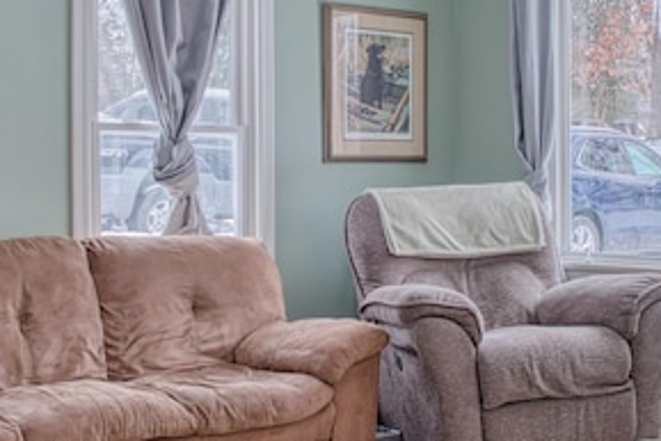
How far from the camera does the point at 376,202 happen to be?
4.71m

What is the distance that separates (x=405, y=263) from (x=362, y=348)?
755mm

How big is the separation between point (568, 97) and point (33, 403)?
119 inches

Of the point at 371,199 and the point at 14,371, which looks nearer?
the point at 14,371

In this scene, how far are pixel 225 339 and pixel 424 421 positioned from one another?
2.66 feet

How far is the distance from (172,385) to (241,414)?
27 centimetres

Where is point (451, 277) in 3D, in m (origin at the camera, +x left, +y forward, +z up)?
(-0.52, 4.72, -0.24)

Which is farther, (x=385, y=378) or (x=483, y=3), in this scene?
(x=483, y=3)

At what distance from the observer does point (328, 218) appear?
206 inches

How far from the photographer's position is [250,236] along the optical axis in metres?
4.93

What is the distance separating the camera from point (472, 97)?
566 centimetres

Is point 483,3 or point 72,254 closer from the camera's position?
point 72,254

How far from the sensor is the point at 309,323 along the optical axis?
13.8 ft

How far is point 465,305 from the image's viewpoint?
4.04 m

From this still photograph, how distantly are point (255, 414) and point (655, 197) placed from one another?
230 cm

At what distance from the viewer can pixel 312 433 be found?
152 inches

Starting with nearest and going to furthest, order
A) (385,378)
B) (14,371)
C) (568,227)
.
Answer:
(14,371), (385,378), (568,227)

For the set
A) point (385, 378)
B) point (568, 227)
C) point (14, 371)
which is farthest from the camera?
point (568, 227)

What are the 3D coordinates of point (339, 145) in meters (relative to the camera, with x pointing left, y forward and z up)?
(-0.04, 5.26, 0.36)

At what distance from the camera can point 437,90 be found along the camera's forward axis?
5.67m

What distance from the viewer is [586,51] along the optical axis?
5.22 metres

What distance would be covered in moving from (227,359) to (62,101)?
120cm

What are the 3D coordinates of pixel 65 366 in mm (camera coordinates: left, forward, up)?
(909, 3867, -501)
